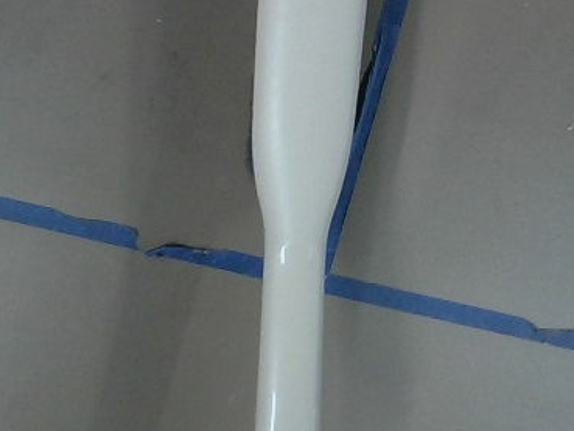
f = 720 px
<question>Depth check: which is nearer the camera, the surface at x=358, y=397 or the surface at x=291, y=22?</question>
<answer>In the depth comparison of the surface at x=358, y=397 and the surface at x=291, y=22, the closer one is the surface at x=291, y=22.</answer>
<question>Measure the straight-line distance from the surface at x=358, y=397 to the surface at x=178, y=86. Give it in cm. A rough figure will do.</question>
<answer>The Euclidean distance from the surface at x=358, y=397 to the surface at x=178, y=86 measures 17 cm.</answer>
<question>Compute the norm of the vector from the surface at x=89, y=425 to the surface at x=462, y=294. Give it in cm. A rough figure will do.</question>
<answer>The actual distance between the surface at x=89, y=425 and the surface at x=462, y=294 is close to 19 cm.</answer>
